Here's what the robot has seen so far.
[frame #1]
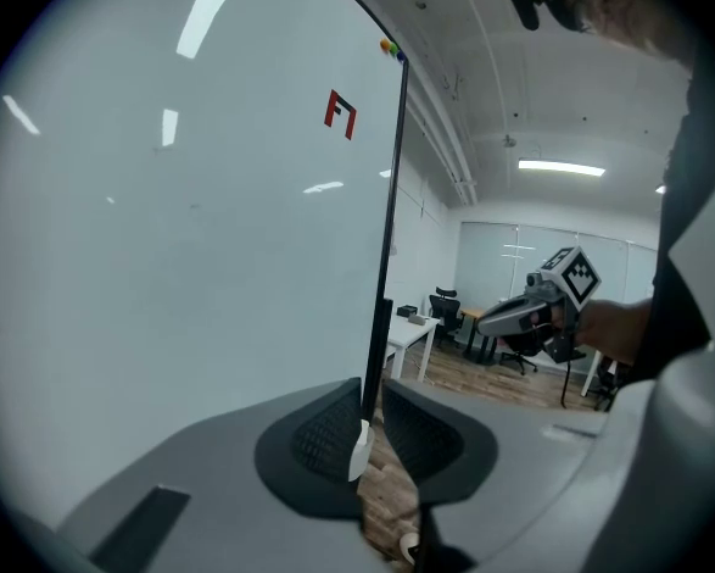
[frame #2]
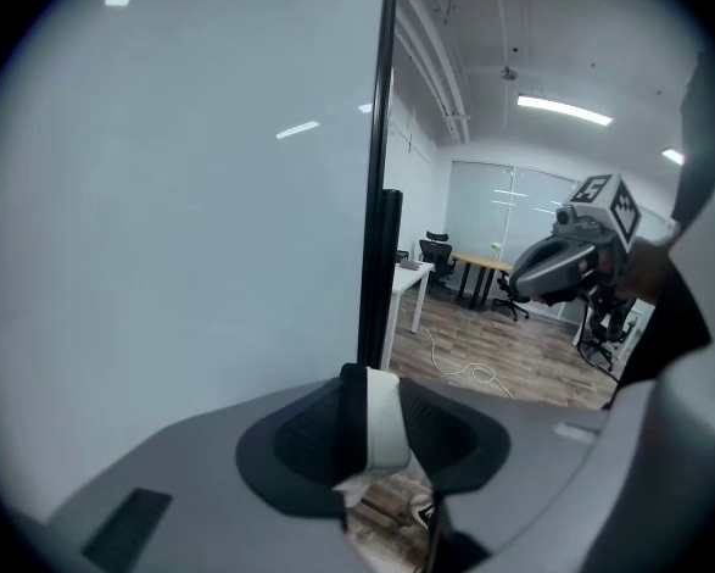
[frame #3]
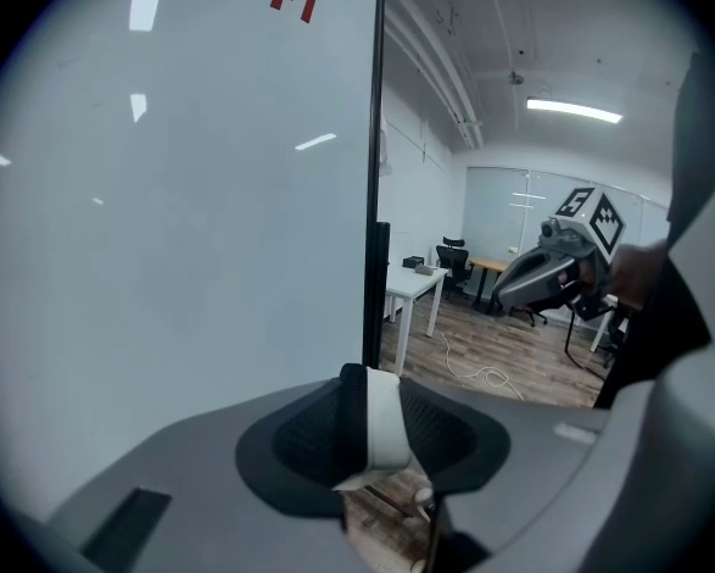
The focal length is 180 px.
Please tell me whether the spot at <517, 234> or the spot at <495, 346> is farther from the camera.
the spot at <517, 234>
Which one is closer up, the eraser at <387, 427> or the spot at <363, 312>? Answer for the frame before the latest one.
the eraser at <387, 427>
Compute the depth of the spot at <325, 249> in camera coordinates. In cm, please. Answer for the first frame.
about 21.1 cm
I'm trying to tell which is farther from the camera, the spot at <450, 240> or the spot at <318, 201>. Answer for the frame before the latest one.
the spot at <450, 240>
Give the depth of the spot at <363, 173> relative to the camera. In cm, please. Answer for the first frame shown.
about 23.6 cm
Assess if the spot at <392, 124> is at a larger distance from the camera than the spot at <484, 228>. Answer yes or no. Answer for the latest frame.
no
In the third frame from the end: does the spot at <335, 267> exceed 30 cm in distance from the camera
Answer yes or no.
no
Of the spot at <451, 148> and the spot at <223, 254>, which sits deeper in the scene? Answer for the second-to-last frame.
the spot at <451, 148>
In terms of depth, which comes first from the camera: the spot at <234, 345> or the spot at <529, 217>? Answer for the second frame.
the spot at <234, 345>
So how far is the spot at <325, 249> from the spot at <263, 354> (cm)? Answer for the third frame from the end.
about 13.2 cm
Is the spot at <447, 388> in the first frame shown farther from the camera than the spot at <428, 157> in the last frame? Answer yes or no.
no
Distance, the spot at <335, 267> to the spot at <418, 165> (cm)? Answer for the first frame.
about 275.9 cm
